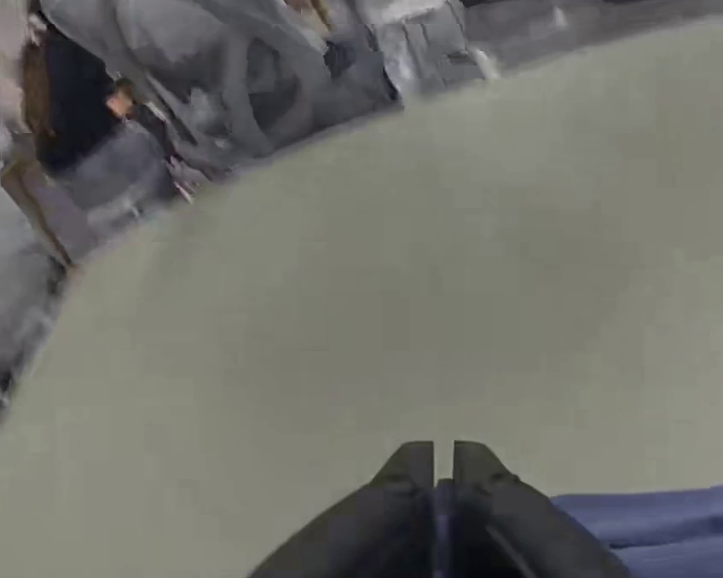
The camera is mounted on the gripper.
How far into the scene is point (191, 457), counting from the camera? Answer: ~0.473 m
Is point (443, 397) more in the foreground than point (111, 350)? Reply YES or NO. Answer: YES
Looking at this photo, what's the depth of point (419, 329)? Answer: ~0.460 m
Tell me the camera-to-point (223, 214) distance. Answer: ~0.849 m
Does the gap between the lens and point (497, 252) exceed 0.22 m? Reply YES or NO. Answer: YES
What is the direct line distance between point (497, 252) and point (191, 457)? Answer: ~0.382 m
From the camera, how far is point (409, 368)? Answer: ~0.432 m
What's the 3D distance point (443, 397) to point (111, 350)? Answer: ~0.548 m
